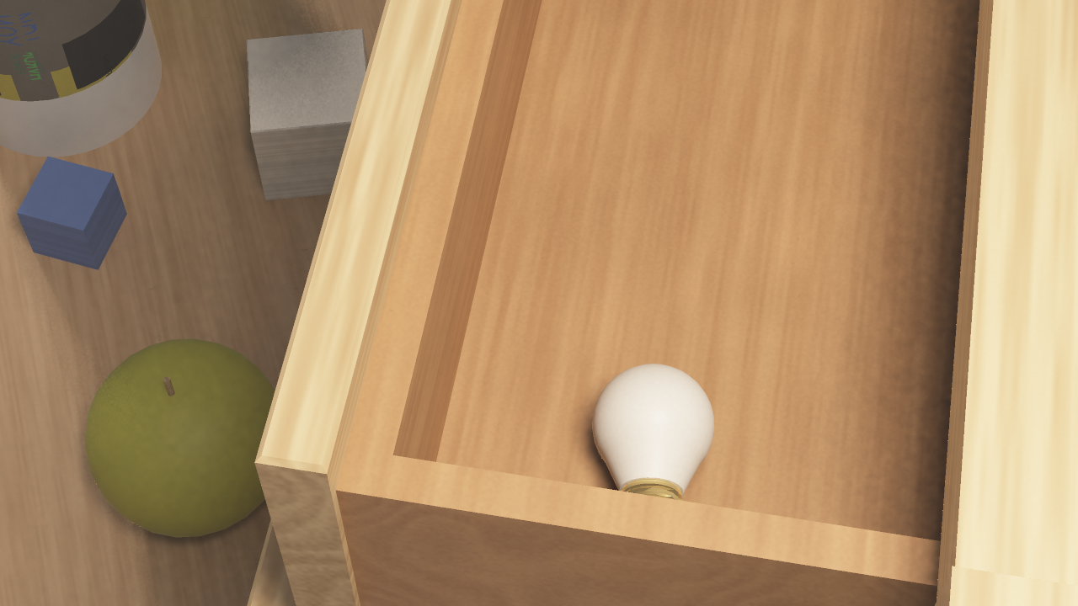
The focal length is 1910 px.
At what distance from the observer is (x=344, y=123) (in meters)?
0.784

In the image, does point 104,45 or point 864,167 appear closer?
point 864,167

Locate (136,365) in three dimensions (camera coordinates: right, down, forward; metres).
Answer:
(-0.149, 0.023, 0.707)

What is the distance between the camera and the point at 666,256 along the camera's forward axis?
39.9 centimetres

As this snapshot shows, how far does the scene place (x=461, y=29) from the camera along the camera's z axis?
0.369 m

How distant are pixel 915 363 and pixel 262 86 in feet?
1.518

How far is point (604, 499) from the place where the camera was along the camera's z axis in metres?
0.316

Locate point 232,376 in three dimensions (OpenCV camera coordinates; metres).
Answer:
(-0.114, 0.027, 0.705)

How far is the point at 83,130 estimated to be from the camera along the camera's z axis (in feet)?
2.708

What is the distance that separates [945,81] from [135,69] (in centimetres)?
48.4

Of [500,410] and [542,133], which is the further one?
[542,133]

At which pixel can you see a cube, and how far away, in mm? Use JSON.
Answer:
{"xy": [303, 108], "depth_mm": 788}

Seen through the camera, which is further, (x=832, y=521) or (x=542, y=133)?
(x=542, y=133)

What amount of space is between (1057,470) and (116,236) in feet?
1.938

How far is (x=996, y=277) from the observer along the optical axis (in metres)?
0.304

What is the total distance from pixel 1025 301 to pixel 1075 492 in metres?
0.034

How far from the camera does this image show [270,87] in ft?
2.603

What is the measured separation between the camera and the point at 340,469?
0.319 m
